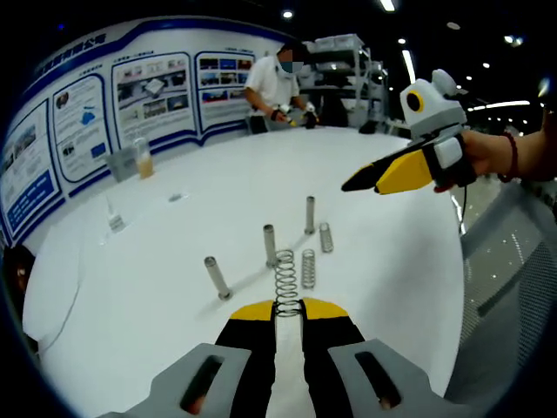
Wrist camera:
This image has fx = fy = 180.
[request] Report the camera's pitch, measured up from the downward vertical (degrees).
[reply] about 59°
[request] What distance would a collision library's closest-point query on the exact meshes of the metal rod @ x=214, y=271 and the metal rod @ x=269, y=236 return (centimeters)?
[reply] about 6 centimetres
